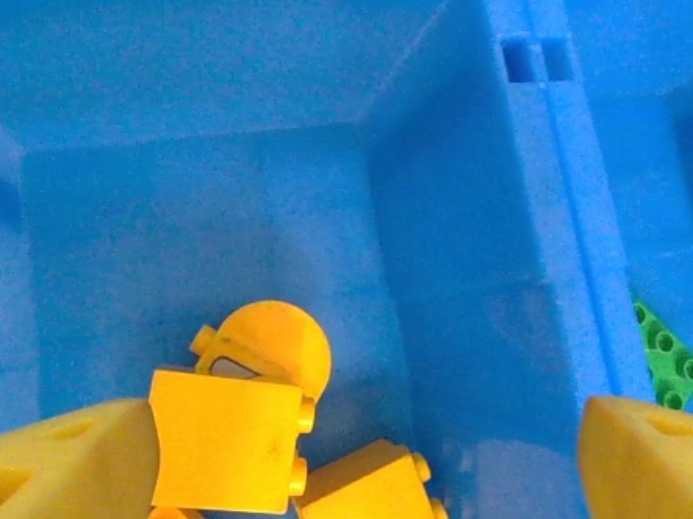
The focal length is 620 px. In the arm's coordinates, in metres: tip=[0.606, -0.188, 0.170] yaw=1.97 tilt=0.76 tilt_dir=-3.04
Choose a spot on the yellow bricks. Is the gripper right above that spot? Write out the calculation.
Yellow bricks: at (247, 432)
Going straight down, the gripper lands at: (289, 404)
Offset right in the image ~ -0.010 m
Offset up in the image ~ -0.006 m
Image right, in the arm's axes = (cos(yaw), sin(yaw)) = (cos(1.97), sin(1.97)) = (-0.389, 0.921)
Image up, in the arm's axes = (-sin(yaw), cos(yaw)) = (-0.921, -0.389)
Move = offset right * image right + offset up * image up = -0.010 * (-0.389, 0.921) + (-0.006) * (-0.921, -0.389) = (0.009, -0.007) m
Target = tip + move = (0.606, -0.188) + (0.009, -0.007) = (0.615, -0.195) m
Length of the move = sqrt(0.009**2 + (-0.007)**2) = 0.011 m
Lined up (within 0.02 m)? 0.011 < 0.02, so yes
